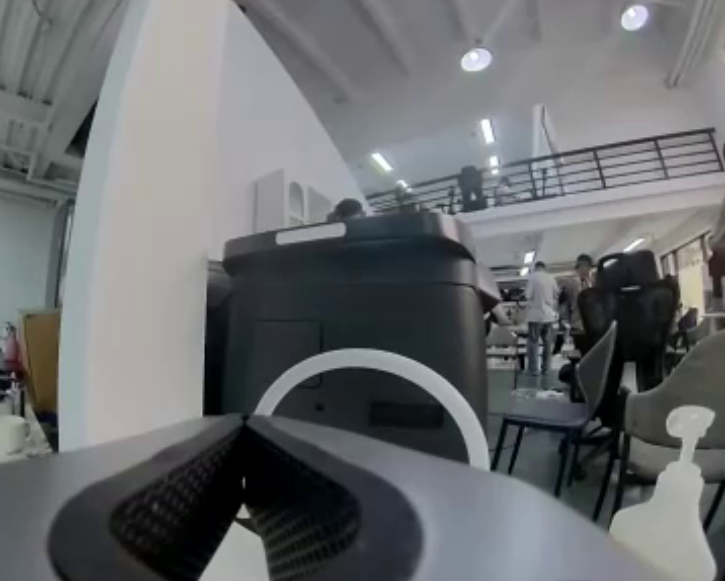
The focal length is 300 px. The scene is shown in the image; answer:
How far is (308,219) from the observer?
215.9cm

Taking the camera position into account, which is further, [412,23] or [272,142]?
[412,23]

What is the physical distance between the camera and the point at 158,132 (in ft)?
1.489

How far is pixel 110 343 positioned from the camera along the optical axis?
1.209 ft

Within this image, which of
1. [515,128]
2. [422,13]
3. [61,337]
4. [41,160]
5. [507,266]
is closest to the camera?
[61,337]

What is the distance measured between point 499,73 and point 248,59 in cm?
428.4

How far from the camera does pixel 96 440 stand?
0.332 m

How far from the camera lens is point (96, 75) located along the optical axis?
1.123 metres

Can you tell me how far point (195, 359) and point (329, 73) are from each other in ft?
16.767

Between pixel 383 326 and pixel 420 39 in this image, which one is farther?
pixel 420 39

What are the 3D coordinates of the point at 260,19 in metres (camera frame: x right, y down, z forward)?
(-1.059, -3.639, 3.096)

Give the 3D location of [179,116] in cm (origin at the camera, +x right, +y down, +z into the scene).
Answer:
(-35.5, -36.9, 49.7)

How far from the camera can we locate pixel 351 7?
3.469 m

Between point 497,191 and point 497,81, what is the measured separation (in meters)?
1.761

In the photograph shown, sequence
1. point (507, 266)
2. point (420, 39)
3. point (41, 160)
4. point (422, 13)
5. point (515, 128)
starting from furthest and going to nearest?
point (507, 266), point (515, 128), point (420, 39), point (422, 13), point (41, 160)

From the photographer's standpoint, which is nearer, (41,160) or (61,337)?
(61,337)

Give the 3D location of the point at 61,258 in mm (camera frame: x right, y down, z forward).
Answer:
(-2031, -207, 1428)

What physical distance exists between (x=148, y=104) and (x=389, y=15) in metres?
5.051

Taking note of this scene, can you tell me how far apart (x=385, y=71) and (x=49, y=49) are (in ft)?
16.269

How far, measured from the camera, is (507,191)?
512.1 cm

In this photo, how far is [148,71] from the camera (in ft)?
1.387

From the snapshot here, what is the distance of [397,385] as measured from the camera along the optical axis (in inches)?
20.20

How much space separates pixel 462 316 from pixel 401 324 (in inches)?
4.11
